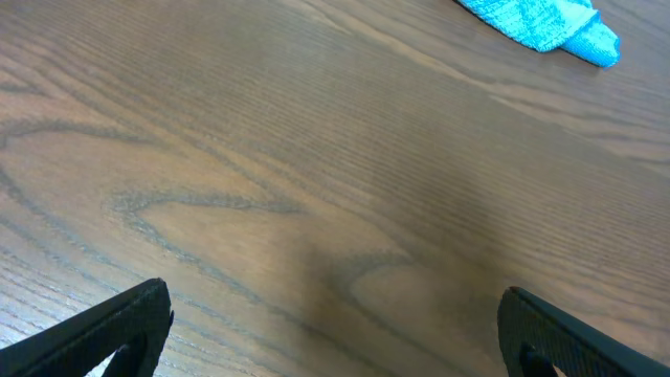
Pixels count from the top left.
Input: How far from the spot at 504,168 is the spot at 342,124 (centimeters)? Round it.
Output: distance from the spot at 342,124 to the spot at 504,168 is roughly 14 cm
Input: Estimate depth: the spot at 317,163. Report lengths in centimeters. Round it.
Output: The spot at 317,163 appears at a camera distance of 25 cm.
Input: How far does the camera sit from the spot at 446,88 (centimeters)? Round it.
Output: The spot at 446,88 has a depth from the camera of 31 cm.
Input: Distance of the spot at 630,311 from the lens (centimeters)? Round it.
Output: The distance between the lens and the spot at 630,311 is 24 cm.
Input: Estimate depth: the spot at 342,124. Report lengths in centimeters. Round it.
Output: In camera coordinates, the spot at 342,124 has a depth of 27 cm.
Input: What is the distance between the camera and the spot at 299,30 (centimeters)? Round it.
Output: The range from the camera to the spot at 299,30 is 30 cm.
Input: Please report the distance between the lens and the spot at 504,168. Report lengths in centimeters. Round it.
Output: The estimated depth of the spot at 504,168 from the camera is 28 cm.
